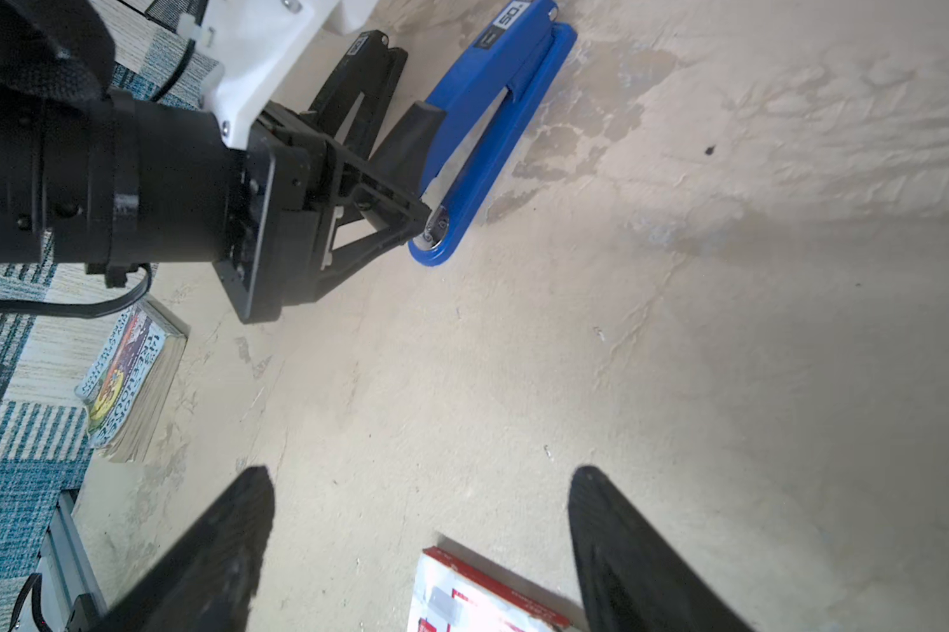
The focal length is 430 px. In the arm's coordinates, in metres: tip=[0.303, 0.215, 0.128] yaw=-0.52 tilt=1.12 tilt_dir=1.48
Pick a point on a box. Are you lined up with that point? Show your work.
Box: at (483, 602)
Going straight down, the gripper lands at: (600, 494)
Gap right in the picture ≈ -0.052 m
Gap up in the picture ≈ -0.037 m
Picture right, in the arm's axes = (cos(yaw), sin(yaw)) = (cos(-0.52), sin(-0.52)) = (0.868, -0.497)
Picture up, in the arm's axes = (-sin(yaw), cos(yaw)) = (0.497, 0.868)
Move = gap right × picture right + gap up × picture up = -0.052 × (0.868, -0.497) + (-0.037) × (0.497, 0.868) = (-0.064, -0.006) m
New position = tip + move = (0.303, 0.215) + (-0.064, -0.006) = (0.239, 0.209) m
Distance to move = √((-0.064)² + (-0.006)²) = 0.064 m
Lined up (within 0.02 m)? 0.064 ≥ 0.02, so no
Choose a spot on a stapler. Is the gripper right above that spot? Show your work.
Stapler: at (491, 73)
Going straight down, the gripper lands at: (600, 494)
Gap right in the picture ≈ -0.002 m
Gap up in the picture ≈ 0.183 m
Picture right, in the arm's axes = (cos(yaw), sin(yaw)) = (cos(-0.52), sin(-0.52)) = (0.868, -0.497)
Picture up, in the arm's axes = (-sin(yaw), cos(yaw)) = (0.497, 0.868)
Move = gap right × picture right + gap up × picture up = -0.002 × (0.868, -0.497) + 0.183 × (0.497, 0.868) = (0.089, 0.160) m
New position = tip + move = (0.303, 0.215) + (0.089, 0.160) = (0.392, 0.375) m
Distance to move = √(0.089² + 0.160²) = 0.183 m
Lined up (within 0.02 m)? 0.183 ≥ 0.02, so no
